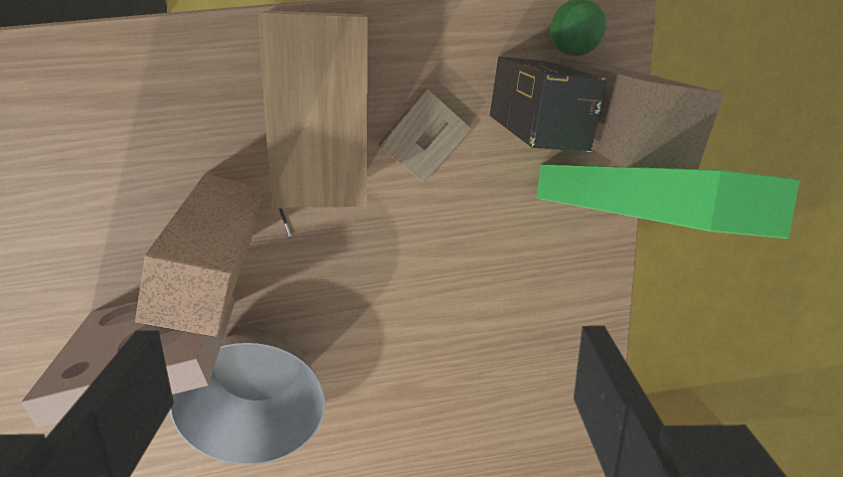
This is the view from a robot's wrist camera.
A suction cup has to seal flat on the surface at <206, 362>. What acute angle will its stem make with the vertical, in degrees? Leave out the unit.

90

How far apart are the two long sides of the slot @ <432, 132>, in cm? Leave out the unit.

1

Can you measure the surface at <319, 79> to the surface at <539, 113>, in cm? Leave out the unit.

15

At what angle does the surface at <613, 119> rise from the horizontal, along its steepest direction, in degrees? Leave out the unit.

90

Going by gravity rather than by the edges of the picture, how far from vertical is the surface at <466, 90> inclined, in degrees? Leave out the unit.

90

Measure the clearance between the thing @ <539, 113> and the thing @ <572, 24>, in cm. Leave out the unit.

1

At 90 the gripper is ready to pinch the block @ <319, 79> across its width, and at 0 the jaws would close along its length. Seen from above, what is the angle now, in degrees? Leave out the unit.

88

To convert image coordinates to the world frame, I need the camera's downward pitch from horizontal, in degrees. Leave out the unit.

66

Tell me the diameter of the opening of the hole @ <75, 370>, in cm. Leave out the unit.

2

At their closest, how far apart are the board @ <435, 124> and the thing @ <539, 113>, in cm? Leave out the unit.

2

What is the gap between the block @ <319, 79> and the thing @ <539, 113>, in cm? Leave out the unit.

11

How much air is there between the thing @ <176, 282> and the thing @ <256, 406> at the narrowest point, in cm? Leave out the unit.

7

